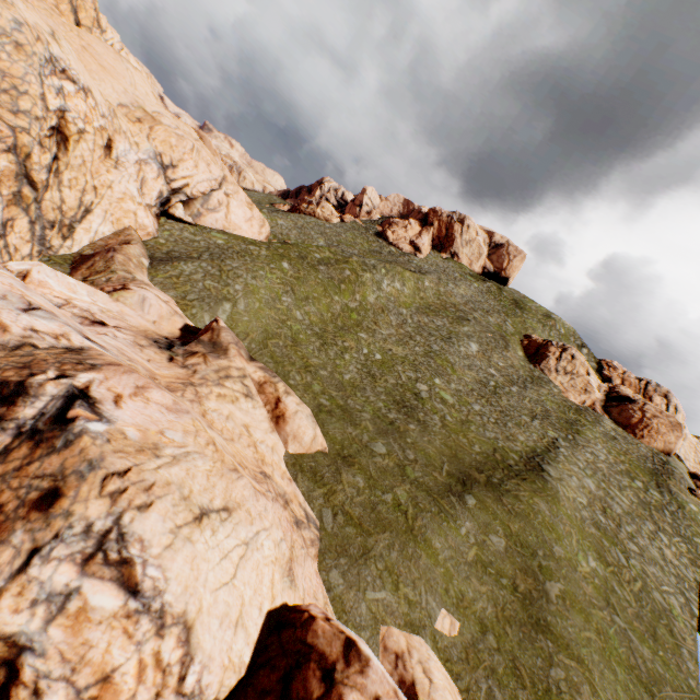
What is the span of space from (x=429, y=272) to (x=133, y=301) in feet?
188

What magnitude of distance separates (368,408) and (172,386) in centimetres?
1617

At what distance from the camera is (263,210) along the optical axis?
6806cm

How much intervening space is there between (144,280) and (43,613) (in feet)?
77.3

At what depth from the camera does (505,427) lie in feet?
114

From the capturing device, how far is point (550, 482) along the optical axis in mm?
27141

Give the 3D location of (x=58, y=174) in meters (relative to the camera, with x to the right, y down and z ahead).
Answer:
(-19.44, -11.71, 23.34)

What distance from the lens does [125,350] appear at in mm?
15844

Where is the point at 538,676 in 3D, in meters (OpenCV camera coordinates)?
(7.78, 13.47, 14.44)

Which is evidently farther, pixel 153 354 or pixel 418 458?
pixel 418 458

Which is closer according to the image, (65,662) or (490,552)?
(65,662)

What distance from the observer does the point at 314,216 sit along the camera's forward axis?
75.6 m

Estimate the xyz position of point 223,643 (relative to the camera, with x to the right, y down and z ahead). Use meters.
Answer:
(-3.00, 6.97, 8.31)

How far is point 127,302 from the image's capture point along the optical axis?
21.7 meters

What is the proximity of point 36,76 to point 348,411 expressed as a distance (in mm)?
27911

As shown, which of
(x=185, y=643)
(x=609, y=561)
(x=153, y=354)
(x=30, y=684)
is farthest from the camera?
(x=609, y=561)

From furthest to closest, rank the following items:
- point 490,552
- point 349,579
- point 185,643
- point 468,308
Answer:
point 468,308 > point 490,552 > point 349,579 > point 185,643

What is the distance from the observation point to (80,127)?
76.3 feet

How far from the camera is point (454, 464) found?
25.8 metres

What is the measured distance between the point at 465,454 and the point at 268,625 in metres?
21.5

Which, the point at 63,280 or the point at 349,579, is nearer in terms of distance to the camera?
the point at 349,579

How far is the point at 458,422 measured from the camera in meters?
32.2

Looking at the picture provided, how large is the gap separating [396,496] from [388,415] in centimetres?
918
